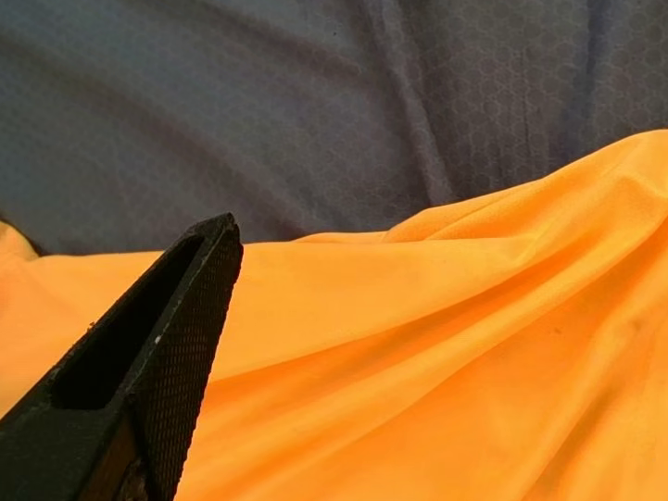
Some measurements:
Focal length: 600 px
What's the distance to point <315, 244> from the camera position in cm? approximately 27.7 cm
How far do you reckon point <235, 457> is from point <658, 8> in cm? approximately 27.6 cm
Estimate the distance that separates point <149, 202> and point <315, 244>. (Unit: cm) approximately 10.5 cm
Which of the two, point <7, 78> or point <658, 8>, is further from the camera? point <7, 78>
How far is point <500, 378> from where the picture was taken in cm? approximately 24.8 cm
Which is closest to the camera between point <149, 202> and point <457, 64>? point <457, 64>
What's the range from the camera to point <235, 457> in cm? approximately 30.0 cm
